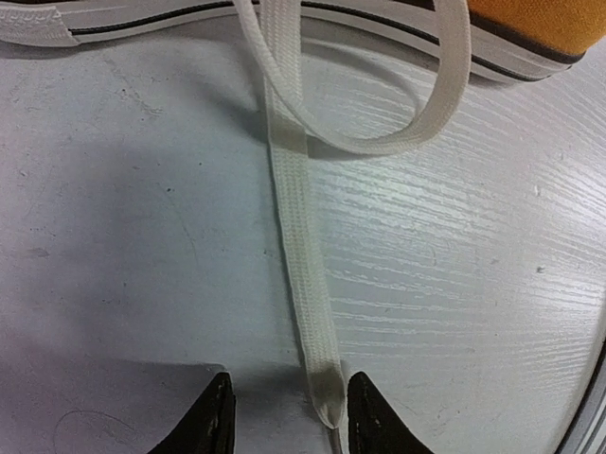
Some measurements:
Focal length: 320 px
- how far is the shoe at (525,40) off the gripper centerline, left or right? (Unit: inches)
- Best guess: 2.5 in right.
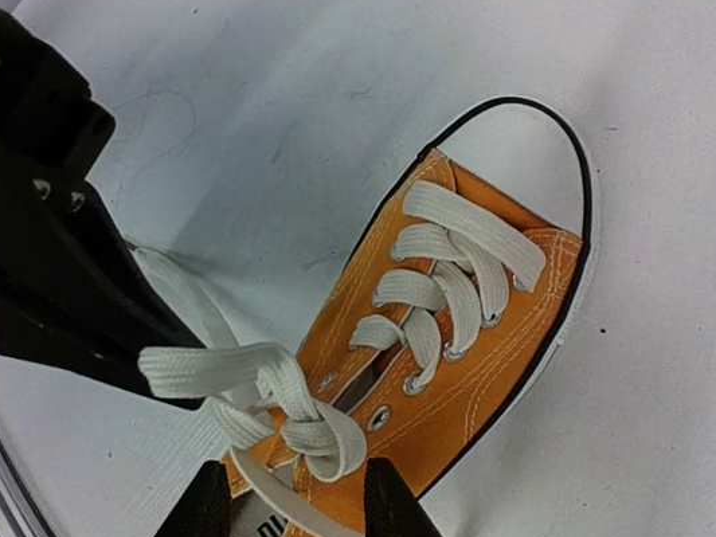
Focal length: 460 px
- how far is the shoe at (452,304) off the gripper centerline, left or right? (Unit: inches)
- Best guess: 1.7 in right.
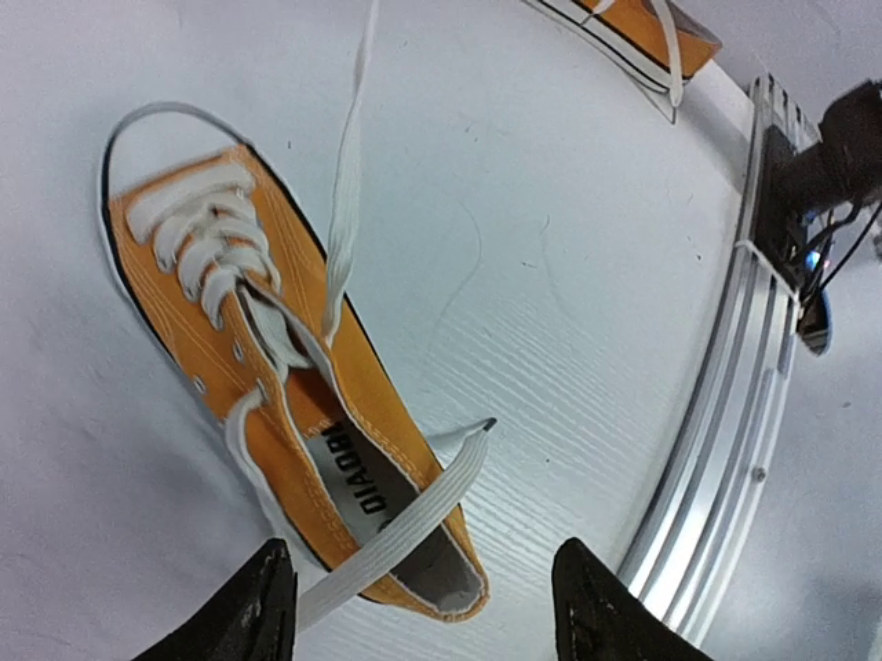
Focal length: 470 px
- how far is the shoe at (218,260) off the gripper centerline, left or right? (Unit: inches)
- Best guess: 2.9 in left.
